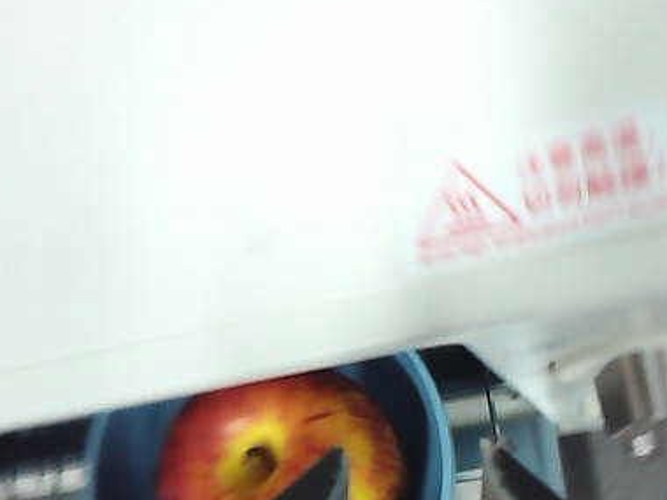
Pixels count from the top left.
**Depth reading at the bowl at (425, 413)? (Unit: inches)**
9.3 in

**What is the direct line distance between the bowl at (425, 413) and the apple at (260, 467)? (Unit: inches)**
2.0 in

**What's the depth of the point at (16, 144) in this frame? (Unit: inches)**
8.3 in

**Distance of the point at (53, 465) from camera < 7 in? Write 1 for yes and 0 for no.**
0

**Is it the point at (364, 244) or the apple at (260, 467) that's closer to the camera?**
the point at (364, 244)

